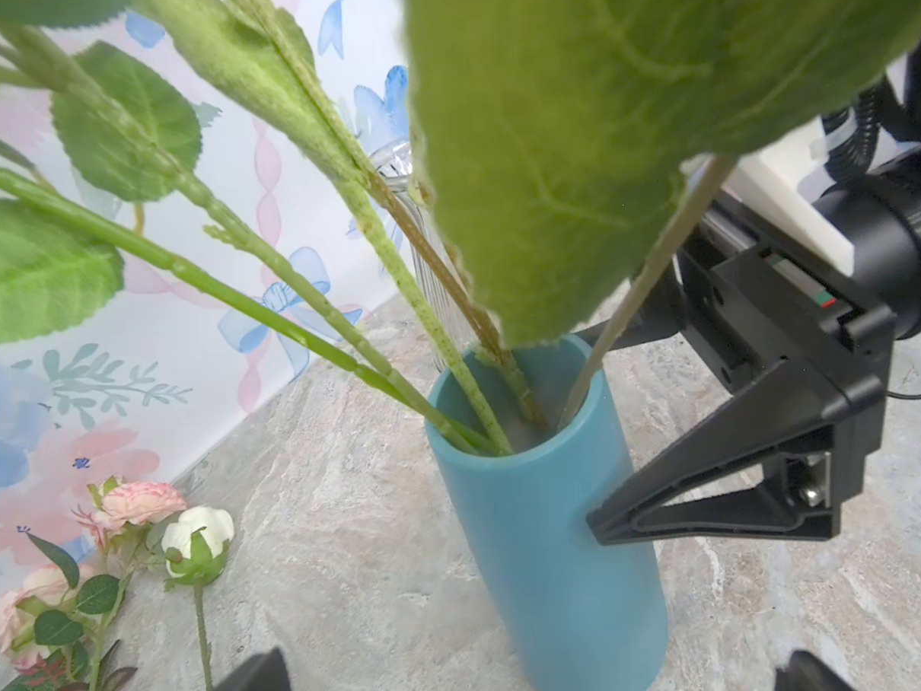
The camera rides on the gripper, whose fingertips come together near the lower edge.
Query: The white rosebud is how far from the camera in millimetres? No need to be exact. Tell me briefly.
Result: About 440 mm.
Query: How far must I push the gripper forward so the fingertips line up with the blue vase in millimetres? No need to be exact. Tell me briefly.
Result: 96 mm in the pointing direction.
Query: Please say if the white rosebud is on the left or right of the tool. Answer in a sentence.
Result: The answer is left.
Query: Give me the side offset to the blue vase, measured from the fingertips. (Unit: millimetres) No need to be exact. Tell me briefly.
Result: About 21 mm to the right.
